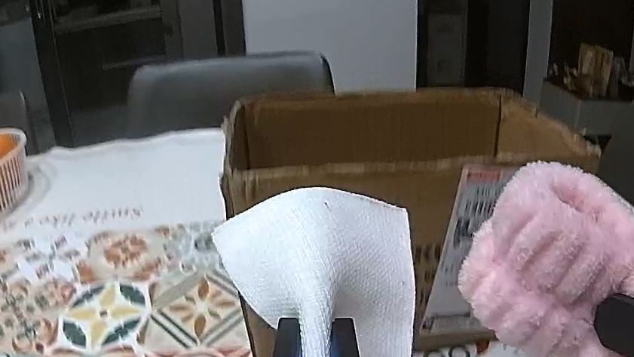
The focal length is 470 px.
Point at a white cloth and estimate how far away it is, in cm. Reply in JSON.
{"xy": [309, 254], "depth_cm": 12.7}
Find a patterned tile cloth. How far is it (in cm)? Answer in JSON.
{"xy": [53, 343], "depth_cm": 33.2}
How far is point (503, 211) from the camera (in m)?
0.138
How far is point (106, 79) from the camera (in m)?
3.005
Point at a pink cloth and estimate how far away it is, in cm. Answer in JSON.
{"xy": [560, 244], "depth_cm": 12.5}
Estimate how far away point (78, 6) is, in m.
2.712
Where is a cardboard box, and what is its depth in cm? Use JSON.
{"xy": [401, 149], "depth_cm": 38.7}
